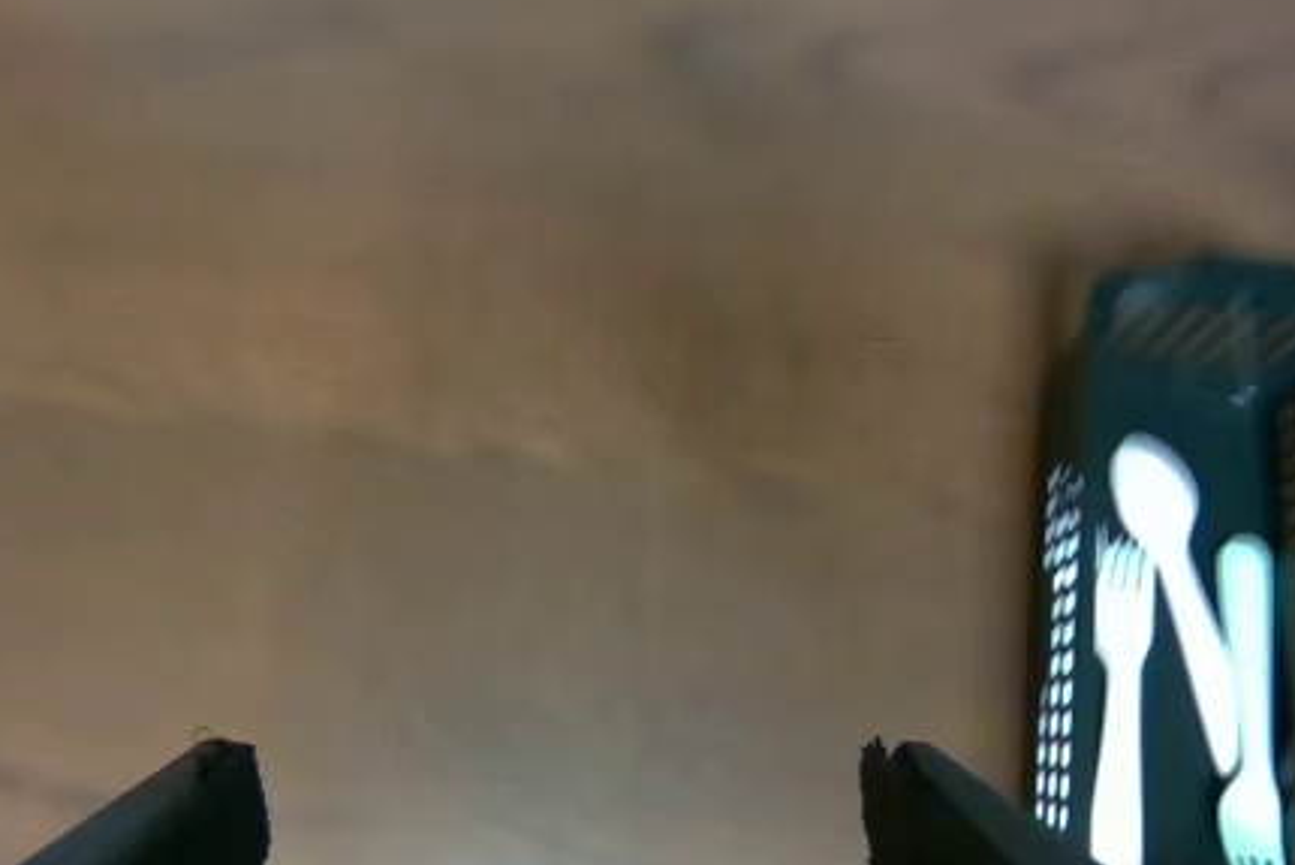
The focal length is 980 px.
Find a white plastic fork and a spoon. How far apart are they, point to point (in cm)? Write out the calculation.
White plastic fork: at (1245, 571), depth ≈ 44.5 cm
Spoon: at (1157, 495), depth ≈ 45.5 cm
Gap across the image ≈ 4.9 cm
Depth gap = 45.5 - 44.5 = 1.0 cm
Straight-line distance = sqrt(gap across the image^2 + depth gap^2) = sqrt(4.9^2 + 1.0^2) = 5.0 cm
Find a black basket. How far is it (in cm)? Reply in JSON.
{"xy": [1230, 360], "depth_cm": 44.2}
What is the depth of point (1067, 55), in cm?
53.3
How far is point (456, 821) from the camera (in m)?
0.452
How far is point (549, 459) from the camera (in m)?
0.495
